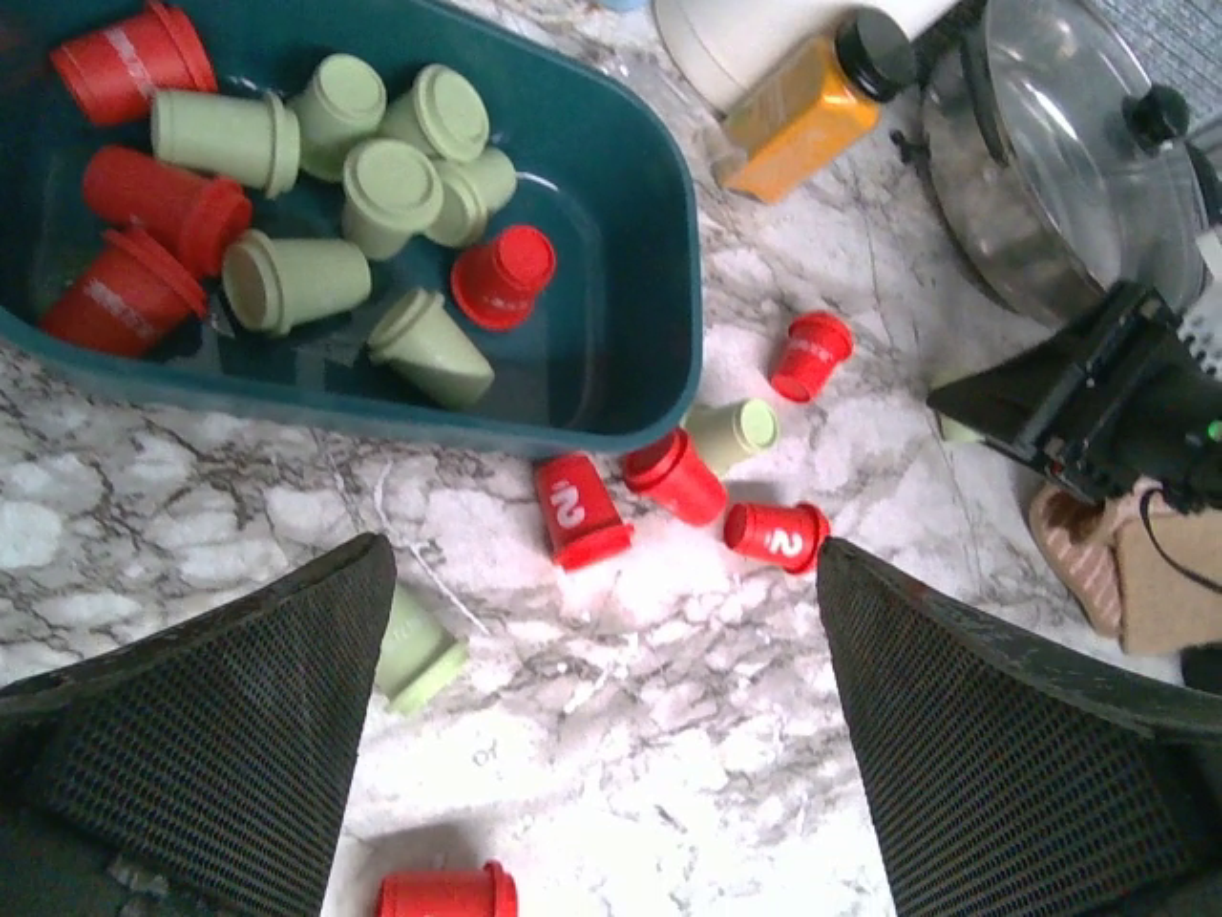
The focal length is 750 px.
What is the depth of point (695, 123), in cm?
42.9
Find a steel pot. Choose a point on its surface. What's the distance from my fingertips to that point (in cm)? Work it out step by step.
Where the fingertips would meet: pixel (579, 551), depth ≈ 15.0 cm
Steel pot: pixel (1062, 176), depth ≈ 59.9 cm
Ahead = object depth - fingertip depth = 59.9 - 15.0 = 44.9 cm
Right of the fingertips ≈ 37.3 cm
Down from the fingertips ≈ -24.8 cm
Straight-line distance = √(ahead² + right² + down²) = √(44.9² + 37.3² + (-24.8)²) = 63.4 cm
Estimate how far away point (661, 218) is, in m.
0.325
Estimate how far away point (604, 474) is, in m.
0.341
